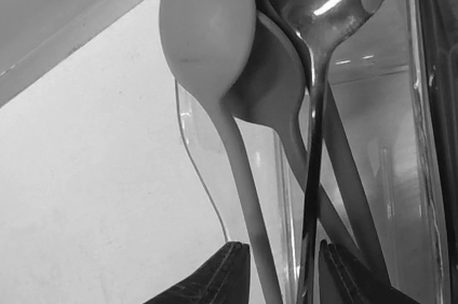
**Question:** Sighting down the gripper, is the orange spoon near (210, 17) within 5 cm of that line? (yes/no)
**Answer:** no

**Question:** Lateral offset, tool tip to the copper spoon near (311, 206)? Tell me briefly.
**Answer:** 1.1 cm right or so.

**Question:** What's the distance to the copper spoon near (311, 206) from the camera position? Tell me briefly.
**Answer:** About 13.6 cm.

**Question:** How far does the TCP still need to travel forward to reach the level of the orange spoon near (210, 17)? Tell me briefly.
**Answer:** Estimated 3.2 cm.

